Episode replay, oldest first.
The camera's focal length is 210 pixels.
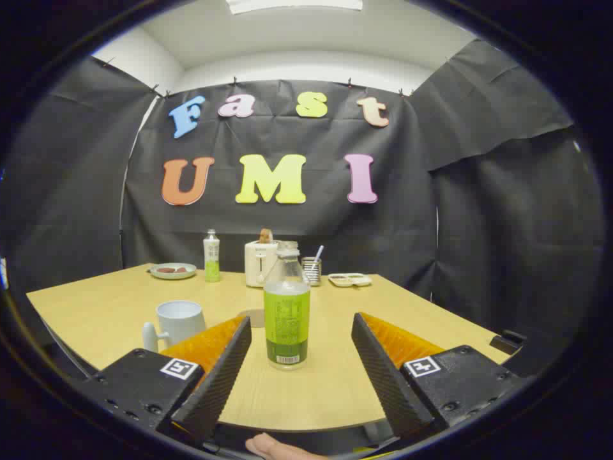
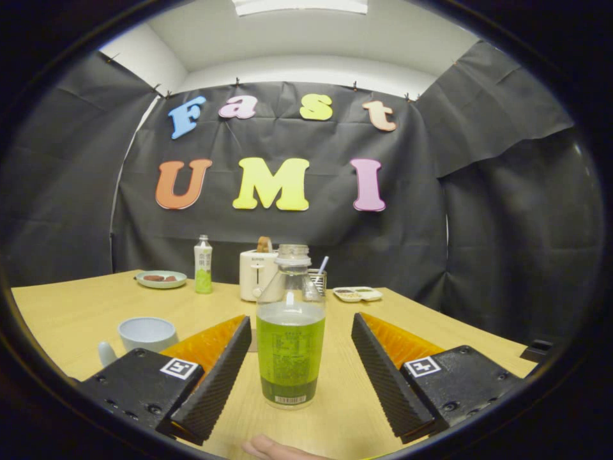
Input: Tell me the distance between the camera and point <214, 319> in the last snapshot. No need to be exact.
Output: About 39 centimeters.
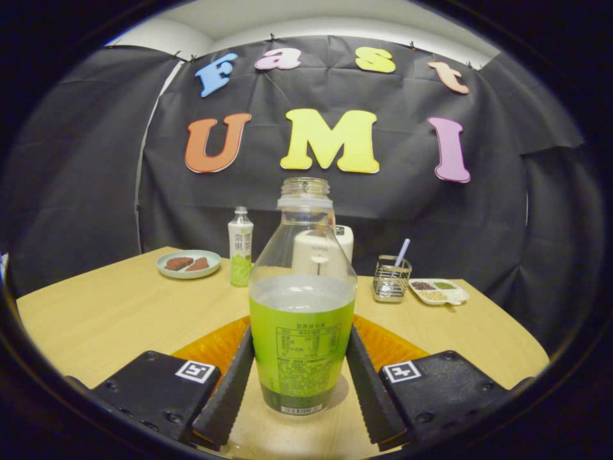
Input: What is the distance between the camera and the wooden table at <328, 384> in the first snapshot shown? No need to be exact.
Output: About 20 centimeters.
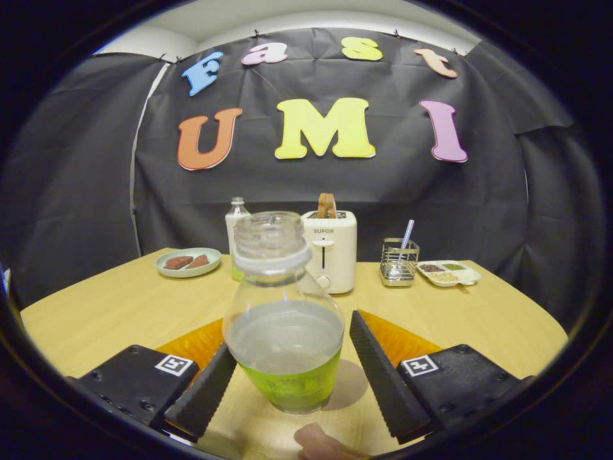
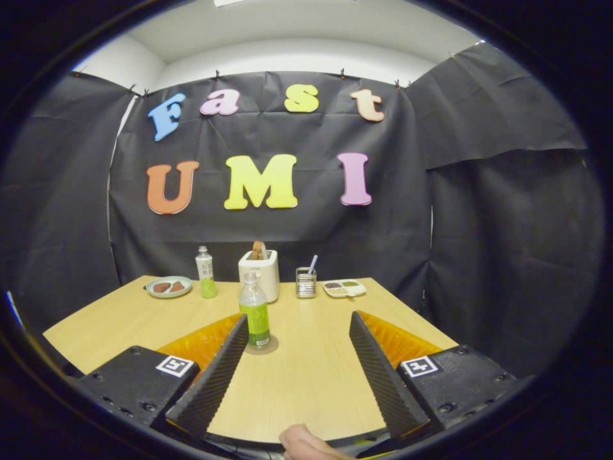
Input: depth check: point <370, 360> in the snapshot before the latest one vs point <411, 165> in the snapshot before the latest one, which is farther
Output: Point <411, 165> in the snapshot before the latest one.
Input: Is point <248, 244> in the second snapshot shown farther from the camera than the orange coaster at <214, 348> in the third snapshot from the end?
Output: Yes.
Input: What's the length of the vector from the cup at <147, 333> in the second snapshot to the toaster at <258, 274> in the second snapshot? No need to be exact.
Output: About 42 centimeters.
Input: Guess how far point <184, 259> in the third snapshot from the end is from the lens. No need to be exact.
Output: About 60 centimeters.
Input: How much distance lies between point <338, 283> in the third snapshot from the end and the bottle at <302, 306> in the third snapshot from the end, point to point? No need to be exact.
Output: About 2 centimeters.
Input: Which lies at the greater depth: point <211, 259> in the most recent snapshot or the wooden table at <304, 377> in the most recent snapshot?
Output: Point <211, 259> in the most recent snapshot.
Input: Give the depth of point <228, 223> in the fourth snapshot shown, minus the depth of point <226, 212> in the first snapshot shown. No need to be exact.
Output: -53 centimeters.
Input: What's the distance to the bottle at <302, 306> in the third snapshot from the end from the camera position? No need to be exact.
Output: About 9 centimeters.
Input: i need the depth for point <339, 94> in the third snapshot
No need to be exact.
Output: About 65 centimeters.
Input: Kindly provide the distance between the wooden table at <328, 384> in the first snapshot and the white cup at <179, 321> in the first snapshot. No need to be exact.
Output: About 23 centimeters.
